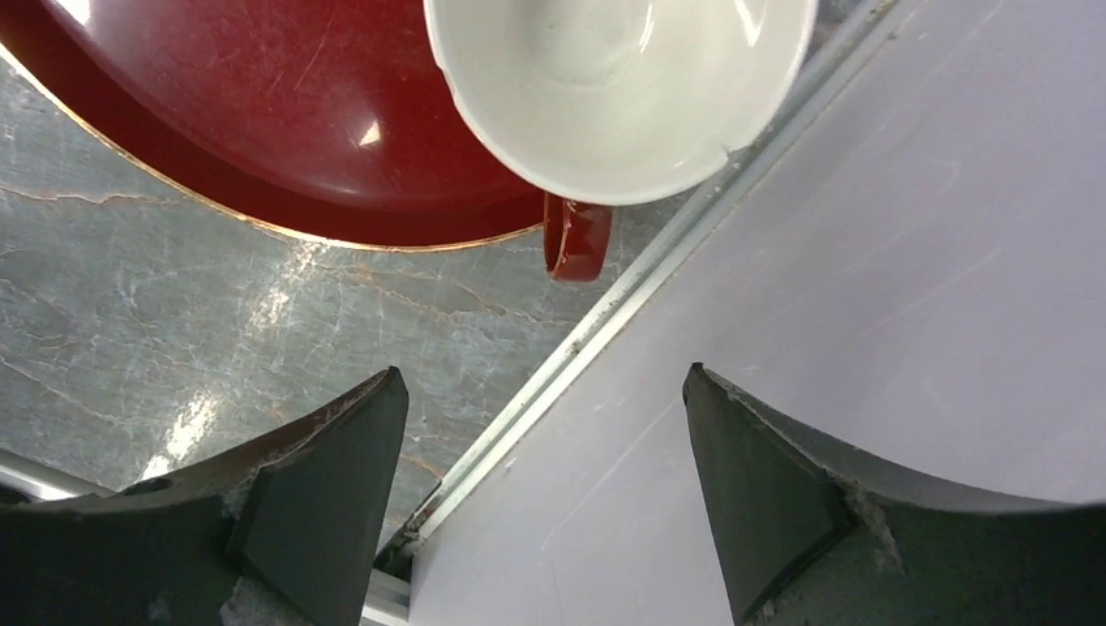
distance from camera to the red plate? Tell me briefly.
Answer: The estimated depth of the red plate from the camera is 0.23 metres.
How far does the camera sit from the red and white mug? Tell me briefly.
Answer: The red and white mug has a depth from the camera of 0.21 metres.
